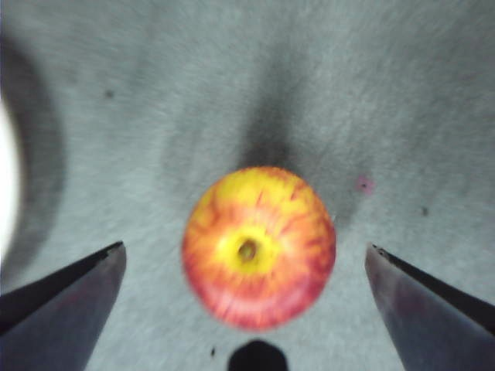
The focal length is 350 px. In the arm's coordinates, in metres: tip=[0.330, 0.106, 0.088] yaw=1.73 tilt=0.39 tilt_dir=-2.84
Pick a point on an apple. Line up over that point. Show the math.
Apple: pixel (259, 247)
Where the gripper would land: (254, 246)
Offset right in the image ~ 0.002 m
Offset up in the image ~ 0.000 m
Image right, in the arm's axes = (cos(yaw), sin(yaw)) = (cos(1.73), sin(1.73)) = (-0.159, 0.987)
Image up, in the arm's axes = (-sin(yaw), cos(yaw)) = (-0.987, -0.159)
Move = offset right * image right + offset up * image up = 0.002 * (-0.159, 0.987) + 0.000 * (-0.987, -0.159) = (0.000, 0.002) m
Target = tip + move = (0.330, 0.106) + (0.000, 0.002) = (0.330, 0.108) m
Length of the move = sqrt(0.000**2 + 0.002**2) = 0.002 m
Lined up to begin with (within 0.02 m)? 0.002 < 0.02, so yes
